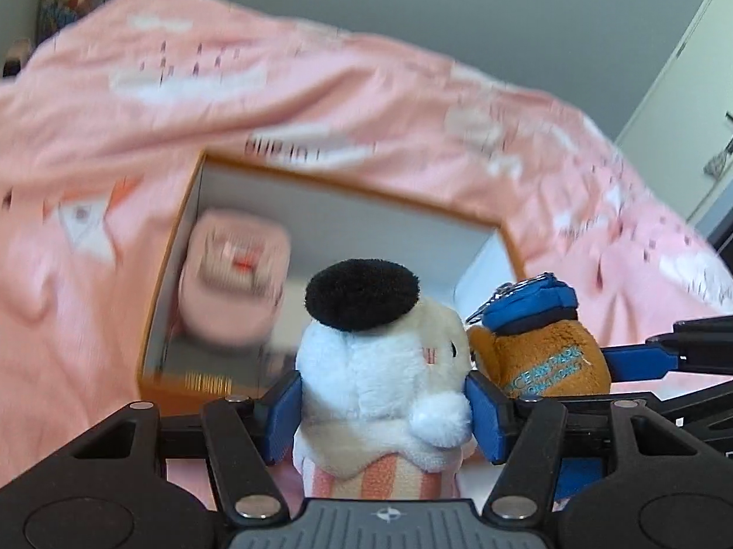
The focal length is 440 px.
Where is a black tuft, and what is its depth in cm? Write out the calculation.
Location: (355, 295)
Opposite edges: (306, 295), (418, 295)
Apparent span = 418 - 306 = 112 px
Physical span ≈ 3.6 cm
Depth = focal length × physical span / apparent span = 440 × 3.6 / 112 = 14.1 cm
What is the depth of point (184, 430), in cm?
8.5
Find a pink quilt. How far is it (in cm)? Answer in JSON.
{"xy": [52, 179], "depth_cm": 31.7}
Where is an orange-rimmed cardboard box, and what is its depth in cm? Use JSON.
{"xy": [462, 256], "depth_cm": 45.3}
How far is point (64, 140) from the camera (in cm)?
34.7
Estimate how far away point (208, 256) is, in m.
0.33
